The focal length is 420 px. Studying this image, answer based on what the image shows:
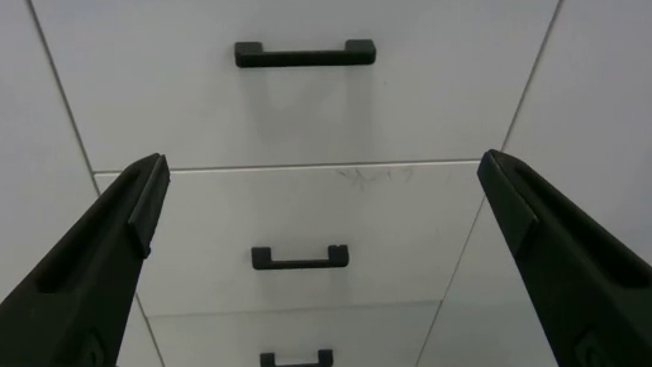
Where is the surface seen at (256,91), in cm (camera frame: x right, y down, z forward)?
(-5.6, -7.4, 33.6)

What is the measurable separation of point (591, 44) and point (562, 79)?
3.1 centimetres

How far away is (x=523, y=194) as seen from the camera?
113 millimetres

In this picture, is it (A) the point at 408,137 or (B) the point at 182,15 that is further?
(A) the point at 408,137

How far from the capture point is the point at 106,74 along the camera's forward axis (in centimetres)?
30.8

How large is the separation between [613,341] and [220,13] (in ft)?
0.962

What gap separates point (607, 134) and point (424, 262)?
21.9 cm

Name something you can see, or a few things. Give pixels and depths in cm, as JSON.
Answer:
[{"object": "black handle", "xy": [305, 53], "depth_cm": 30.1}]

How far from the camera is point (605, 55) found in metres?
0.362

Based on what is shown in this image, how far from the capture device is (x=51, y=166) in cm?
34.9

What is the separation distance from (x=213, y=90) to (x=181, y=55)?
36mm

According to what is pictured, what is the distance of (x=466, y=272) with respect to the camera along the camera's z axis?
1.685ft

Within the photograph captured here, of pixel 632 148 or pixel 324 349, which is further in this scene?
pixel 324 349

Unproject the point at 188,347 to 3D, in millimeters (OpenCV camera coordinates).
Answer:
(-185, 220, 541)

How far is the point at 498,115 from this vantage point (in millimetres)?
384

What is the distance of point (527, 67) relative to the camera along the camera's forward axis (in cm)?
35.9

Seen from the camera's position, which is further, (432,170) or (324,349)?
(324,349)

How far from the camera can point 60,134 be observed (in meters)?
0.333
